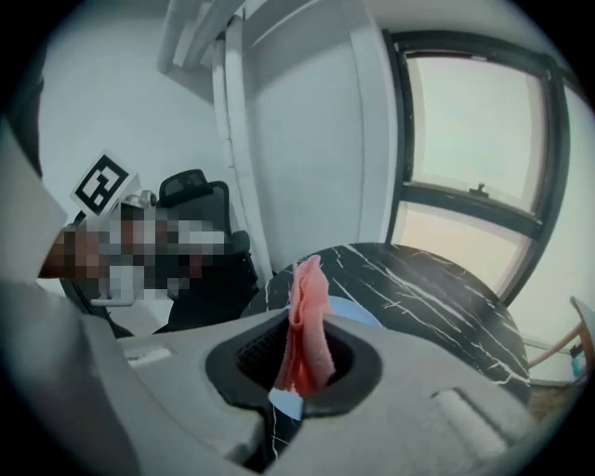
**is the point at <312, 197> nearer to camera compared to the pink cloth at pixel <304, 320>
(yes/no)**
No.

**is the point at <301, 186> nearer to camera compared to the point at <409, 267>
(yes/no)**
No.

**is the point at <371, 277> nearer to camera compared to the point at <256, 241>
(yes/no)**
Yes.

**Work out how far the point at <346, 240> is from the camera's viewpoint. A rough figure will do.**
681 millimetres.

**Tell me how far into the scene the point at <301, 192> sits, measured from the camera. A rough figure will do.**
734 millimetres.

